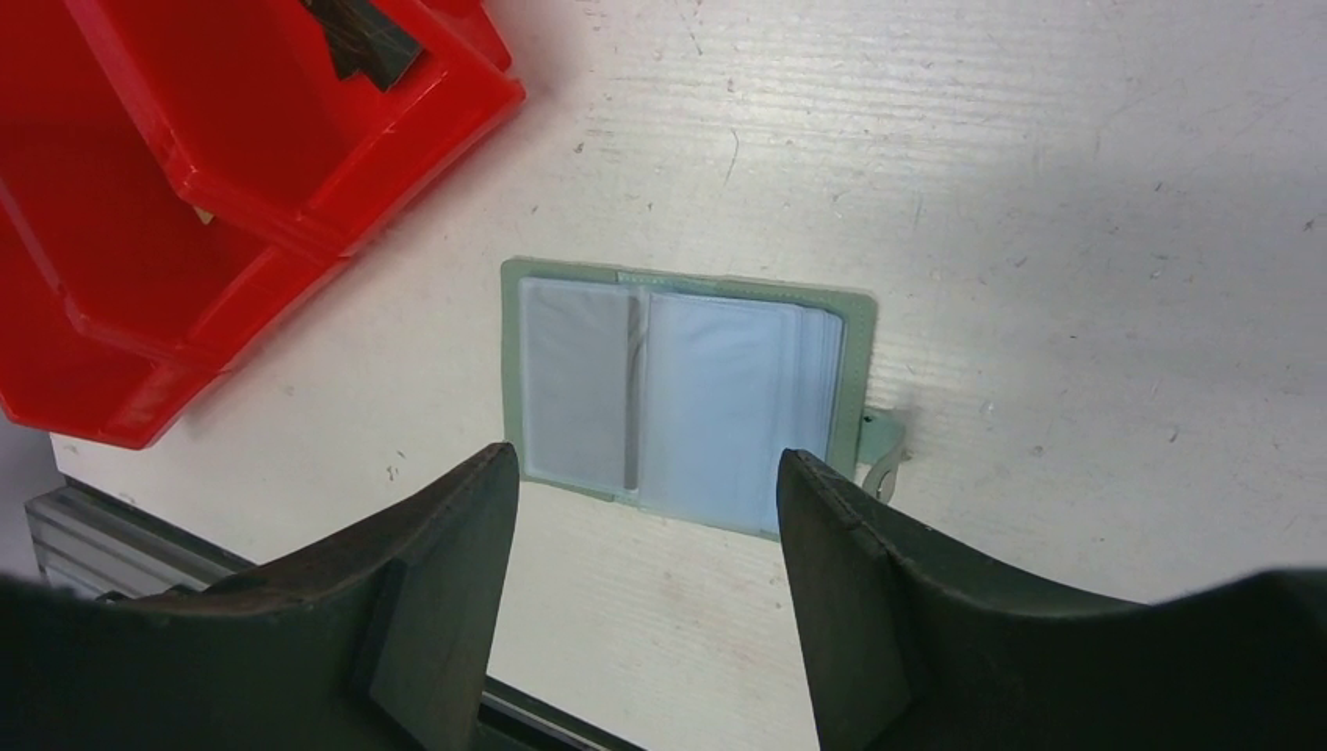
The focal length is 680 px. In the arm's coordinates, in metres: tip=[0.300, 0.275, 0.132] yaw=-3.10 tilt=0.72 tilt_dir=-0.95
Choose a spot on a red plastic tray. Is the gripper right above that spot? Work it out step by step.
Red plastic tray: at (177, 105)
Spot straight below the gripper: (783, 345)
Gap right in the image ≈ -0.224 m
Gap up in the image ≈ 0.084 m
Image right, in the arm's axes = (cos(yaw), sin(yaw)) = (cos(-3.10), sin(-3.10)) = (-0.999, -0.042)
Image up, in the arm's axes = (-sin(yaw), cos(yaw)) = (0.042, -0.999)
Move = gap right * image right + gap up * image up = -0.224 * (-0.999, -0.042) + 0.084 * (0.042, -0.999) = (0.227, -0.075) m
Target = tip + move = (0.300, 0.275) + (0.227, -0.075) = (0.527, 0.200) m
Distance to move = sqrt(0.227^2 + (-0.075)^2) = 0.239 m
Lined up (within 0.02 m)? 0.239 >= 0.02, so no
